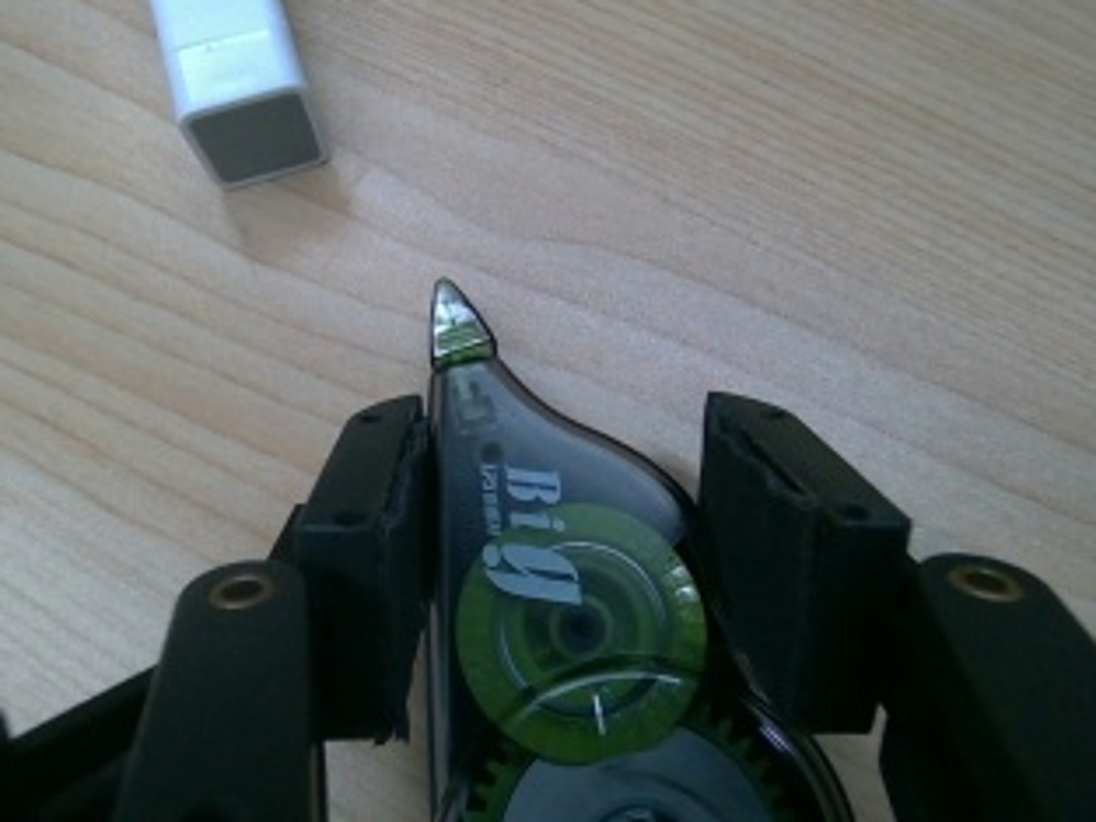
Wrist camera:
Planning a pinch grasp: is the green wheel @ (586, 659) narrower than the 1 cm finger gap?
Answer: no
